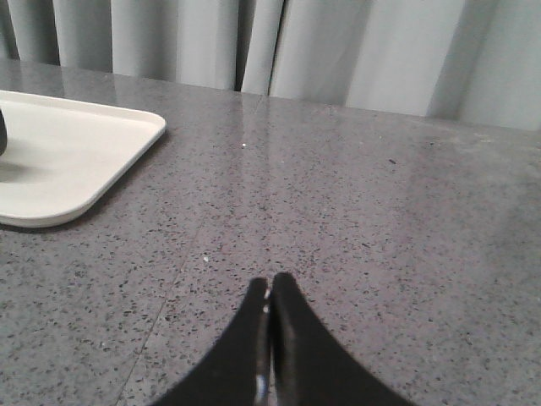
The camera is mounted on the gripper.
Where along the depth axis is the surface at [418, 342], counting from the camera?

Approximately 232mm.

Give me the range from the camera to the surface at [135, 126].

Approximately 449mm.

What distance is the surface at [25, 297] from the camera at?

Approximately 229mm.

